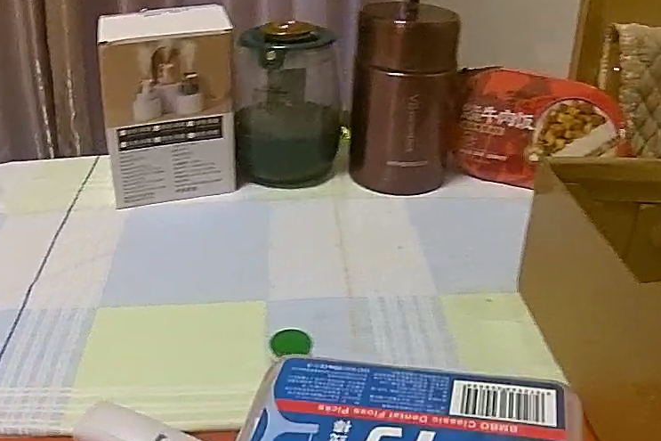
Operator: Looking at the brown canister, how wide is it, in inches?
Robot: 4.2
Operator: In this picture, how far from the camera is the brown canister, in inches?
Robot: 24.8
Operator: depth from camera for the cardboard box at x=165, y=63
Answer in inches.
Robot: 22.9
